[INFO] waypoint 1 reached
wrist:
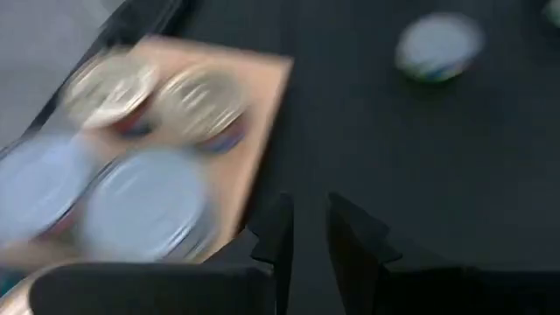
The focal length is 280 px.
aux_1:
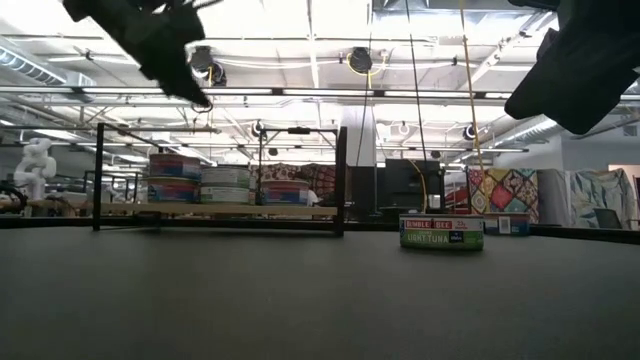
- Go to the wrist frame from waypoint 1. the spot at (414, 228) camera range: 28.6 centimeters
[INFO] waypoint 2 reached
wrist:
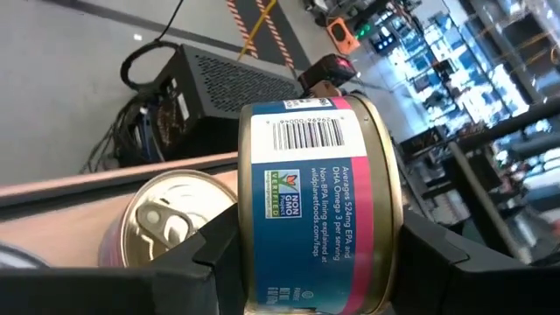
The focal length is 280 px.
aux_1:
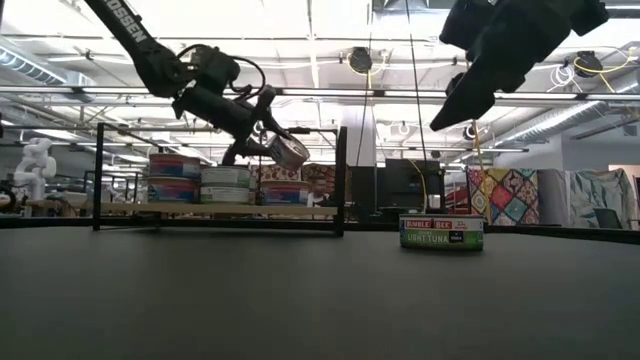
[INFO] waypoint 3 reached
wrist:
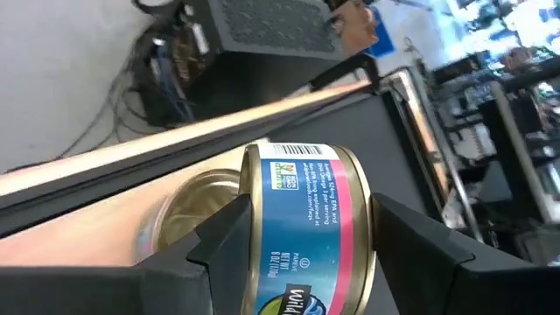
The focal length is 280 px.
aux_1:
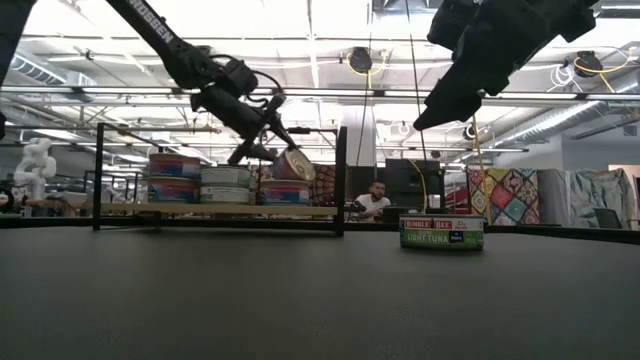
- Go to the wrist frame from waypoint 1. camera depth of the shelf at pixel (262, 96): 31.1 centimeters
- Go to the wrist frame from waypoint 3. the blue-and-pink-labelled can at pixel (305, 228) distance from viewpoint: 9.3 centimeters
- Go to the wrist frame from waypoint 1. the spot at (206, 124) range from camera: 25.3 centimeters
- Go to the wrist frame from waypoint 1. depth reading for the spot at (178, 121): 25.5 centimeters
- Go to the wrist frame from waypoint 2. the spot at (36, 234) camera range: 14.3 centimeters
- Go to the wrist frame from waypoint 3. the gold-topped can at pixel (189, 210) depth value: 15.5 centimeters
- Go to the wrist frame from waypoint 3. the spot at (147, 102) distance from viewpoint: 101.9 centimeters
